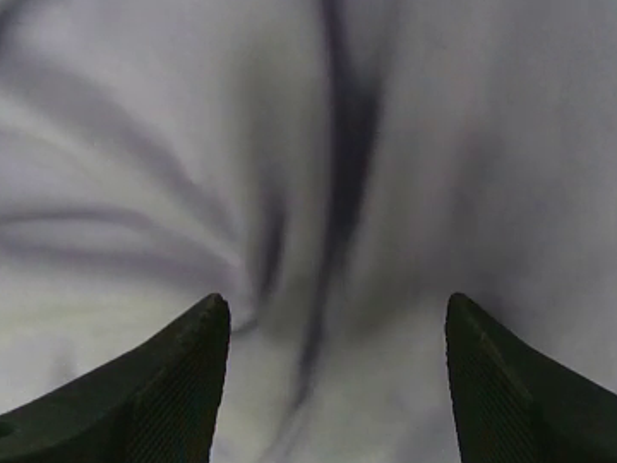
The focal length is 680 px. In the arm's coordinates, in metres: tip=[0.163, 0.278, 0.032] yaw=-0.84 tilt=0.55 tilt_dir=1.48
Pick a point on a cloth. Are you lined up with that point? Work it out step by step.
Cloth: pixel (335, 67)
Where the gripper would land: (365, 268)
Offset right in the image ≈ -0.008 m
Offset up in the image ≈ 0.048 m
Image right, in the arm's axes = (cos(yaw), sin(yaw)) = (cos(-0.84), sin(-0.84)) = (0.667, -0.745)
Image up, in the arm's axes = (-sin(yaw), cos(yaw)) = (0.745, 0.667)
Move = offset right · image right + offset up · image up = -0.008 · (0.667, -0.745) + 0.048 · (0.745, 0.667) = (0.030, 0.038) m
Target = tip + move = (0.163, 0.278) + (0.030, 0.038) = (0.193, 0.316) m
Distance to move = √(0.030² + 0.038²) = 0.048 m
Lined up (within 0.02 m)? 0.048 ≥ 0.02, so no
